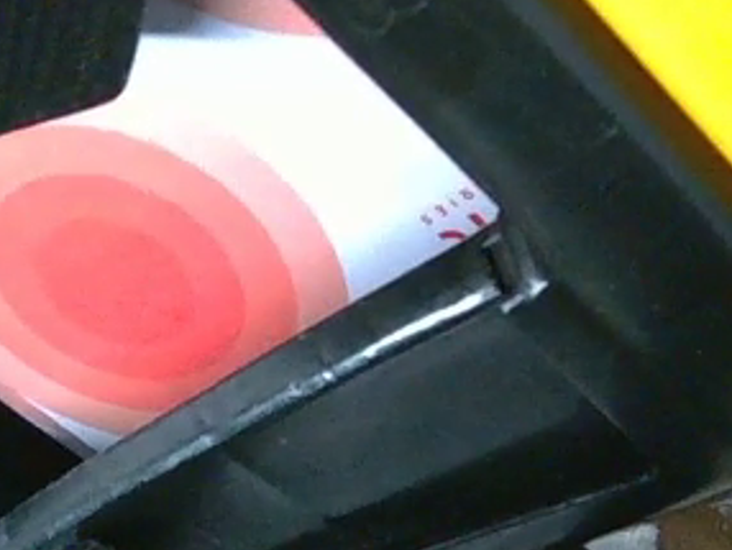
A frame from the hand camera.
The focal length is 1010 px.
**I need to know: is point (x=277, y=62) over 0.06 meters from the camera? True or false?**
True.

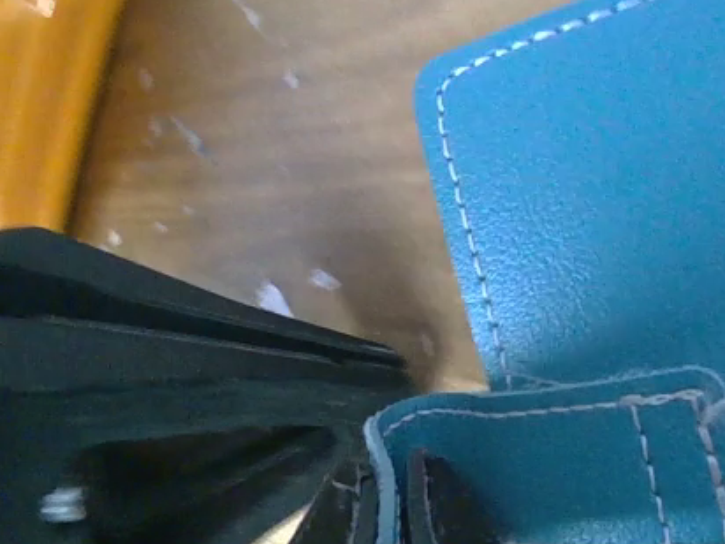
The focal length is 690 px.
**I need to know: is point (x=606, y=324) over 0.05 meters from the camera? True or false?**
True.

